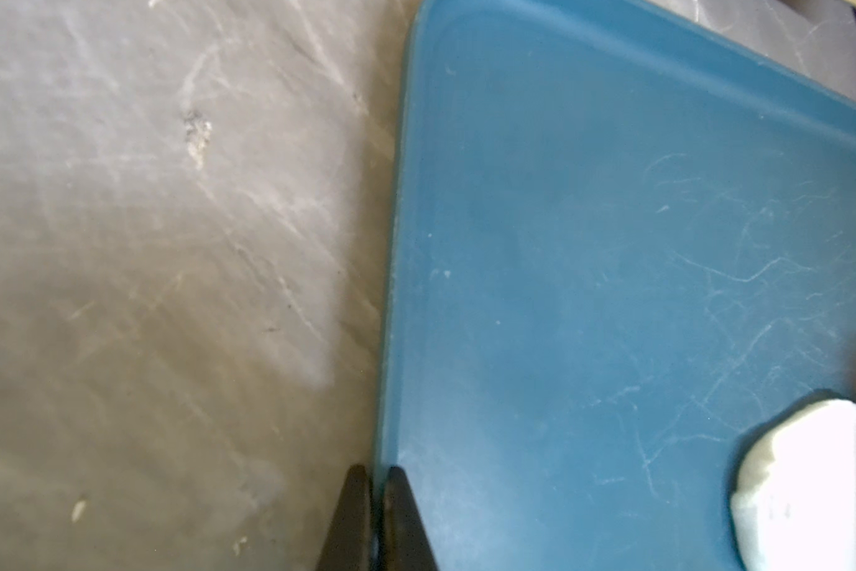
Q1. Is the robot's gripper left of the dough near (802, 502) in this frame?
A1. Yes

Q2. Tell me: right or left, which direction moves the gripper toward the blue tray near (665, 222)?
A2. Right

Q3. In image coordinates, must the blue tray near (665, 222) move up or down to reach the dough near (802, 502)?
A3. Down

